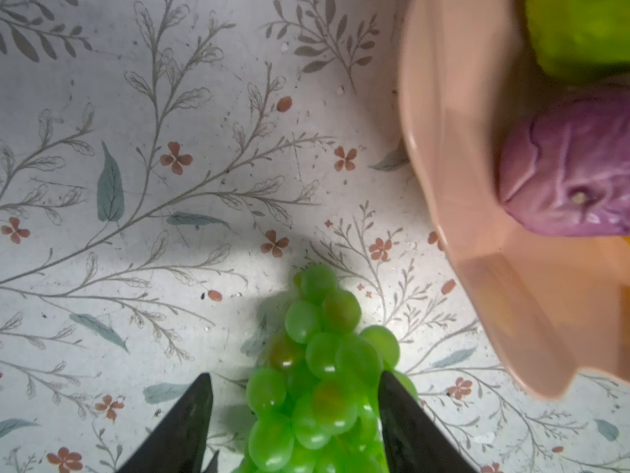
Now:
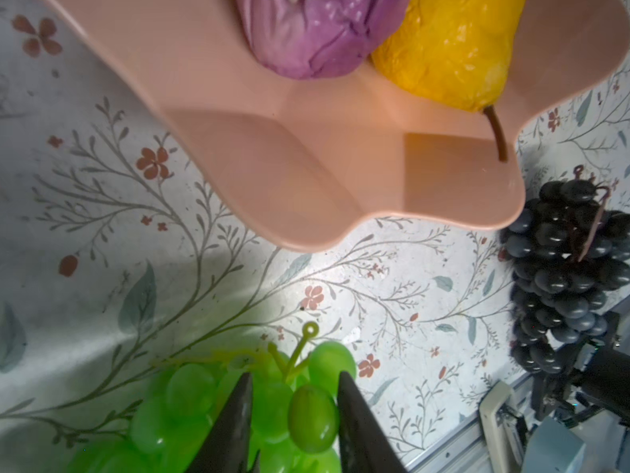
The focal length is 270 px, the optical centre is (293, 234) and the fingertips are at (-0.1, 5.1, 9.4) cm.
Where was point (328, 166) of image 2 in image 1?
[546, 312]
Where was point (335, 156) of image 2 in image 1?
[551, 299]
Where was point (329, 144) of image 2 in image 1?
[547, 284]
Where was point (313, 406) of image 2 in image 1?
out of view
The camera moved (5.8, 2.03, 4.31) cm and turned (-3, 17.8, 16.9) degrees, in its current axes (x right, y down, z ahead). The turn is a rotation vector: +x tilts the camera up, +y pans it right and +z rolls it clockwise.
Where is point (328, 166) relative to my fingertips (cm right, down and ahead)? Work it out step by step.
Match in image 1: (546, 312)
Lens distortion: small
Corrected for the turn = (546, 312) rotated by (3, -17.8, -16.9) degrees = (427, 233)
Parallax in x = 427 - 328 = 99 px
Pixels from centre = 427 - 293 = 134 px
Depth = (focal length · move right - pixels from centre · move ahead) / parallax = (270 · 5.8 - 134 · 4.31) / 99 = (1566 - 577.54) / 99 = 988.46 / 99 = 10.0 cm
Right of the camera = (x - centre x) · depth / focal length = (328 - 293) · 10.0 / 270 = 1.3 cm
Down from the camera = (y - centre y) · depth / focal length = (166 - 234) · 10.0 / 270 = -2.5 cm
From the fingertips = (right, down, depth) - fingertips = (1.3, -2.5, 10.0) - (-0.1, 5.1, 9.4) = (1.4, -7.6, 0.6) cm
If I closed now, would that point be between the fingertips? no
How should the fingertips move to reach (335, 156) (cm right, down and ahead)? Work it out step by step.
Match in image 1: (551, 299)
Lens distortion: small
Corrected for the turn = (551, 299) rotated by (3, -17.8, -16.9) degrees = (428, 222)
Parallax in x = 428 - 335 = 93 px
Pixels from centre = 428 - 293 = 135 px
Depth = (focal length · move right - pixels from centre · move ahead) / parallax = (270 · 5.8 - 135 · 4.31) / 93 = (1566 - 581.85) / 93 = 984.15 / 93 = 10.6 cm
Right of the camera ≈ 1.7 cm
Down from the camera ≈ -2.9 cm
From the fingertips = (right, down, depth) - fingertips = (1.7, -2.9, 10.6) - (-0.1, 5.1, 9.4) = (1.8, -8.0, 1.2) cm
If I closed now, would that point be between the fingertips? no
